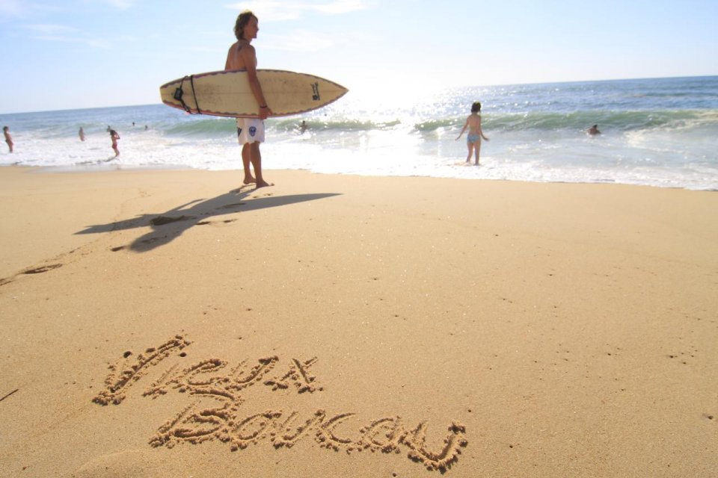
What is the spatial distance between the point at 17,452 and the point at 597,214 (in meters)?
4.50

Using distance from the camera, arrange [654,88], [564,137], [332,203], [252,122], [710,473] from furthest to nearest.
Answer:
[654,88], [564,137], [252,122], [332,203], [710,473]

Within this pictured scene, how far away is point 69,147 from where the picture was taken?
16750 millimetres

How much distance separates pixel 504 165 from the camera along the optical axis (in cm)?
805

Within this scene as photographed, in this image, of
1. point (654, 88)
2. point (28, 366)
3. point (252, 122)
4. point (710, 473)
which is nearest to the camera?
point (710, 473)

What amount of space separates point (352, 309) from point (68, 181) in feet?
25.5

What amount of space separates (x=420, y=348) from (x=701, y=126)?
15.1 m

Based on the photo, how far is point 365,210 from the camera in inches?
154

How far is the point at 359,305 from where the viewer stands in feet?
7.41

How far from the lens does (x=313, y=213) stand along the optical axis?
3.79 metres

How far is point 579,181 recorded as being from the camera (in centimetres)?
585

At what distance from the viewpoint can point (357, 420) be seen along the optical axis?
1.52 metres

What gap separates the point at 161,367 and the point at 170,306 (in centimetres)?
53

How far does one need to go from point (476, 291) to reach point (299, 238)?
57.1 inches

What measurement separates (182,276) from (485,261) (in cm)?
204

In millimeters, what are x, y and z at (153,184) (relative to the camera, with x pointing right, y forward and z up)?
(-3123, 6016, 825)

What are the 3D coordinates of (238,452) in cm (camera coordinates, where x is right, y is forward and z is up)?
(-43, 140, -76)

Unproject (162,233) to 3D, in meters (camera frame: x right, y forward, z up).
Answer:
(-1.66, 3.35, 0.05)

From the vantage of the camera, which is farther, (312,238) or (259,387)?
(312,238)

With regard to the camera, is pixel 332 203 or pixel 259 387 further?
pixel 332 203

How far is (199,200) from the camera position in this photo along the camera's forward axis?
4.61m

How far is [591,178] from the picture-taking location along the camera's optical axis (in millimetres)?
5992

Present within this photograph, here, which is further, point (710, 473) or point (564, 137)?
point (564, 137)
